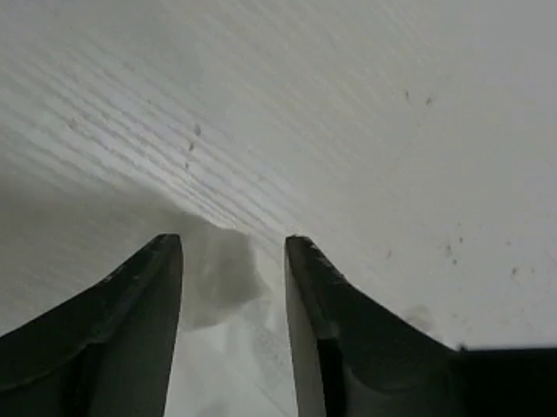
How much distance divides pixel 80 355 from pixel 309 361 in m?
0.044

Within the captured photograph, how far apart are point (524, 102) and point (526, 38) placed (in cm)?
2.6

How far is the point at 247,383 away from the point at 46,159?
0.096 m

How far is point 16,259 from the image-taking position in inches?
5.98

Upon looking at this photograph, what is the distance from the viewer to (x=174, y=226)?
17.5 cm

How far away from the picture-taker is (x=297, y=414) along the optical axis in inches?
8.33

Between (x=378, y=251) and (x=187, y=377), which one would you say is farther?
(x=378, y=251)

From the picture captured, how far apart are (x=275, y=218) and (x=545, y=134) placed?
0.137 meters

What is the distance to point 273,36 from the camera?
0.597 ft

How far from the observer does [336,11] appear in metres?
0.193

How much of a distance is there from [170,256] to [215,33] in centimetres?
6.6

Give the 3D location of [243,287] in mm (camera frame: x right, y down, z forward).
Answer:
(-11, 24, 191)

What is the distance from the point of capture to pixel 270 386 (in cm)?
20.3

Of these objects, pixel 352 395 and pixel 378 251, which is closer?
pixel 352 395

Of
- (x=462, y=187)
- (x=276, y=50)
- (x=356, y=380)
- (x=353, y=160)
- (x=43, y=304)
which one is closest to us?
(x=356, y=380)

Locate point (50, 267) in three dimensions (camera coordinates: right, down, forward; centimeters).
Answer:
(-5.9, 1.5, 15.7)

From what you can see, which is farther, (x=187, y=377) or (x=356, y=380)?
(x=187, y=377)

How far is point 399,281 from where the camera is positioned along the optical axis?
0.749 feet

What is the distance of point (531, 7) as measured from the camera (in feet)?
0.803

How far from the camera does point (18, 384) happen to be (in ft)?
0.198

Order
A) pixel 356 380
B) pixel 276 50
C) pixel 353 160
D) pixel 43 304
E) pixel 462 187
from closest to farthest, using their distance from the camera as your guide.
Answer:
1. pixel 356 380
2. pixel 43 304
3. pixel 276 50
4. pixel 353 160
5. pixel 462 187

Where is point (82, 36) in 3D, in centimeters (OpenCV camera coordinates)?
(-5.0, -4.4, 15.1)

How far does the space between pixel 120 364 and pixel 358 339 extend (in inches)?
1.51
